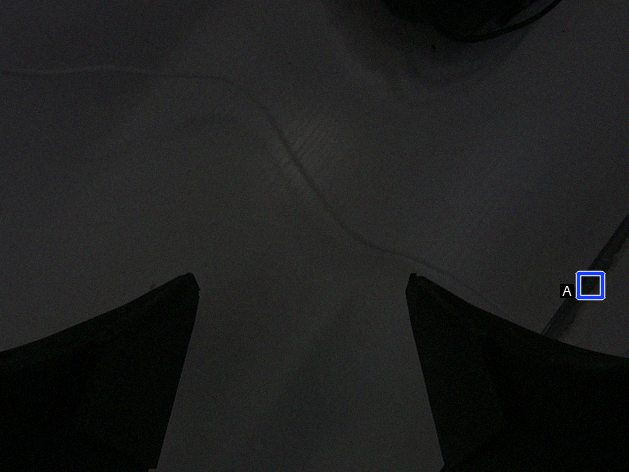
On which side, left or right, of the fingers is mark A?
Right.
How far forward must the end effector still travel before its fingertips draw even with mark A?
0.067 m.
